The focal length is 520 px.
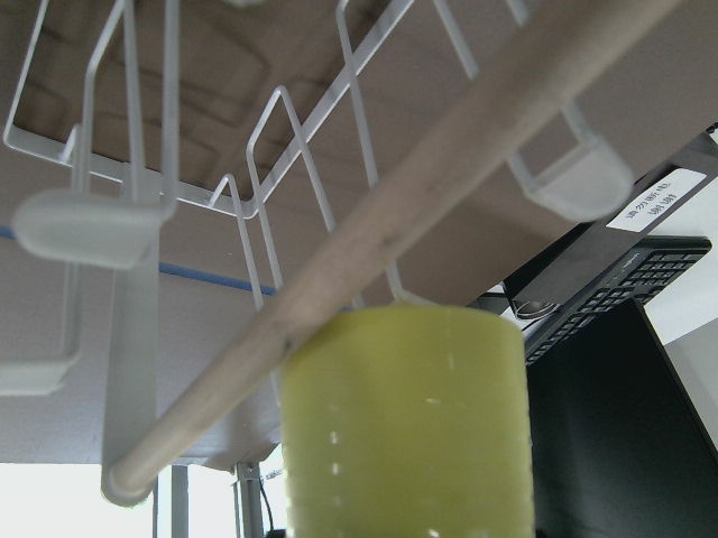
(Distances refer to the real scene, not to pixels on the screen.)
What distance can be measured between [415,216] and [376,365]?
3.5cm

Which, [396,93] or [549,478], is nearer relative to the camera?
[396,93]

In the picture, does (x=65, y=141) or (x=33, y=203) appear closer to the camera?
(x=33, y=203)

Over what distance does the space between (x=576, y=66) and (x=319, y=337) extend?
76 millimetres

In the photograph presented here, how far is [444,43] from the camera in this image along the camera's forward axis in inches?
10.40

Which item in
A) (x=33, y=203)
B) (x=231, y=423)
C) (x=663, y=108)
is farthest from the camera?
(x=231, y=423)

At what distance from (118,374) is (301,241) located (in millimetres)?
180

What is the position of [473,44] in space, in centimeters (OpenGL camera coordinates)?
(5.9, 11.6, -26.8)

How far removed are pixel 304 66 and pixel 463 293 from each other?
27.8 centimetres

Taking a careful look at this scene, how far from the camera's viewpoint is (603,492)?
467 mm

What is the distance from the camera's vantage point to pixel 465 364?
112 mm

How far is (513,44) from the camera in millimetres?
77

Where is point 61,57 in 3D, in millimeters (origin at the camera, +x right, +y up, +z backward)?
(-134, 94, -231)

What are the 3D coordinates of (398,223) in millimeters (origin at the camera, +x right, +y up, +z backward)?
(7, 8, -95)

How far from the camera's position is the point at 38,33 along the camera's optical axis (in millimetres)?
220

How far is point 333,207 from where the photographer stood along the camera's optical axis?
0.347 meters

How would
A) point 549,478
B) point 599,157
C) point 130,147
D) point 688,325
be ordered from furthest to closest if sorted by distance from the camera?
point 688,325
point 549,478
point 130,147
point 599,157

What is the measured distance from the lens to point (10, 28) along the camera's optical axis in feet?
0.715

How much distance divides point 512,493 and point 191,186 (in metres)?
0.253

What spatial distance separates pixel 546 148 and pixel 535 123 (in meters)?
0.282

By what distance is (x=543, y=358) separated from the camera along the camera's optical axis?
0.550 metres

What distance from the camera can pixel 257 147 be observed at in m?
0.293

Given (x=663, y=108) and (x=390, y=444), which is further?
(x=663, y=108)
